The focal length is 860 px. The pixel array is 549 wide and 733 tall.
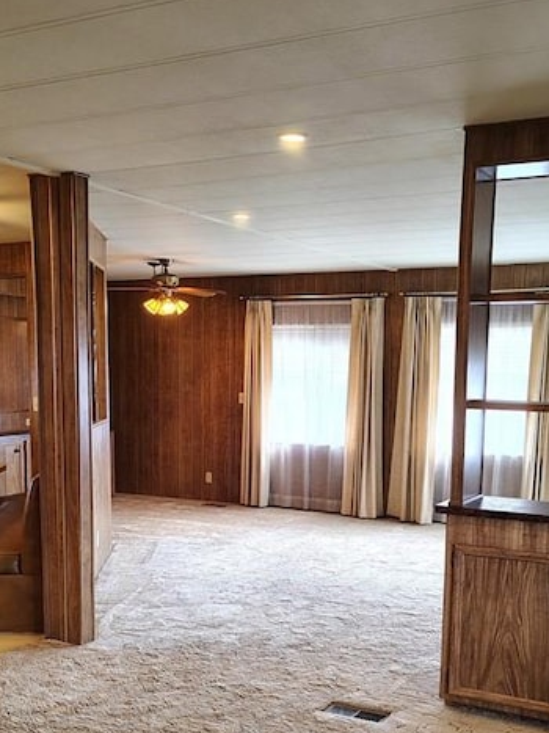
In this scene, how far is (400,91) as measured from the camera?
314 centimetres

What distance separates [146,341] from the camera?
9886 millimetres

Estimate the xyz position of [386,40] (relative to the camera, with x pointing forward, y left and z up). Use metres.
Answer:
(2.65, -0.32, 0.93)

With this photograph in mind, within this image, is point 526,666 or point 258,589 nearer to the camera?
point 526,666

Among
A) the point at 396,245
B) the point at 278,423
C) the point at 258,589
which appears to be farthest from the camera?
the point at 278,423

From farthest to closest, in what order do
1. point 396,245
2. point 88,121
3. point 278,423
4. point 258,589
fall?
point 278,423
point 396,245
point 258,589
point 88,121

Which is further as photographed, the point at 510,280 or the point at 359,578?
the point at 510,280

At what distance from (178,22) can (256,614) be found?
3.55 meters

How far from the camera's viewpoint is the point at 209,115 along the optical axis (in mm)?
3381

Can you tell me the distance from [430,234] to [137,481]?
5091 mm

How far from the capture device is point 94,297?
19.8ft

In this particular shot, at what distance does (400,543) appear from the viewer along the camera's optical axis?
286 inches

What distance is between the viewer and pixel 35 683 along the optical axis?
12.7 ft

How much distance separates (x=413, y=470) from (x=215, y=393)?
243 centimetres

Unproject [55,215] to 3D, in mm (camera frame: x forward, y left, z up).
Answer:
(4483, 1110, 748)

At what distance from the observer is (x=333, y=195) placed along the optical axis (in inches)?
194

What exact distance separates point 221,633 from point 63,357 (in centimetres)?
175

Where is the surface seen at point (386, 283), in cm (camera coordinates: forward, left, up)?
(856, -109, 78)

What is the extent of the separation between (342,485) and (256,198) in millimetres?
4307

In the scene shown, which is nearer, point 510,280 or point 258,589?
point 258,589

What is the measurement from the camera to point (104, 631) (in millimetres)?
4690

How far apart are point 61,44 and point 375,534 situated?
5.77 m

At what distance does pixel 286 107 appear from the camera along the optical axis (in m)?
3.30
